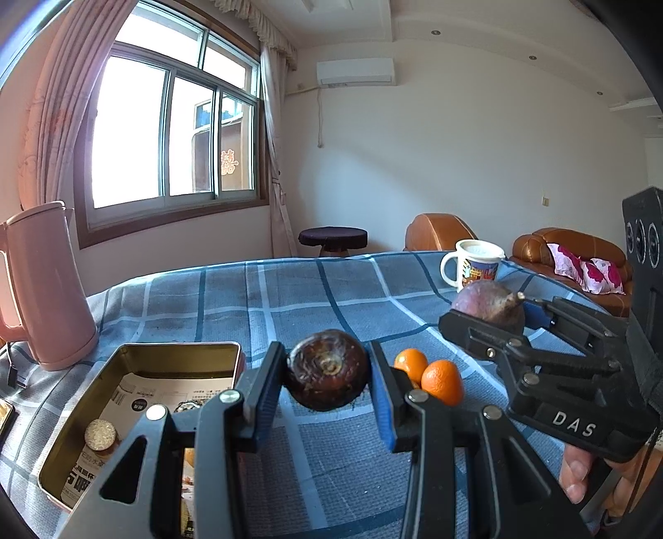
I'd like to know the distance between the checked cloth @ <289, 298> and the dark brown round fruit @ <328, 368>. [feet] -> 1.0 ft
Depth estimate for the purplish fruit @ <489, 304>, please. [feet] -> 0.4 ft
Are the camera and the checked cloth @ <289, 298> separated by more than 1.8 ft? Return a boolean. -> False
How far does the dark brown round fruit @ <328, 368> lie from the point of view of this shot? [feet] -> 0.3 ft
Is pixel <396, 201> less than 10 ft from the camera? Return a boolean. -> True
